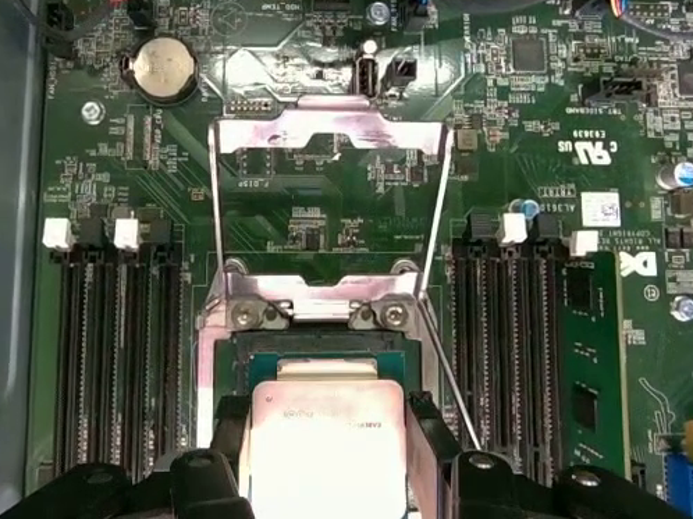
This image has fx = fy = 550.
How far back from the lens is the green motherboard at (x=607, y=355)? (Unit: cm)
15.1 centimeters
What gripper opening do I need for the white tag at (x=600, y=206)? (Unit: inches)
0.5 inches
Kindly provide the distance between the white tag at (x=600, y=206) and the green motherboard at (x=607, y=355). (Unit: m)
0.054 meters
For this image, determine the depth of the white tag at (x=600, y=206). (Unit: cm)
18.3 centimeters
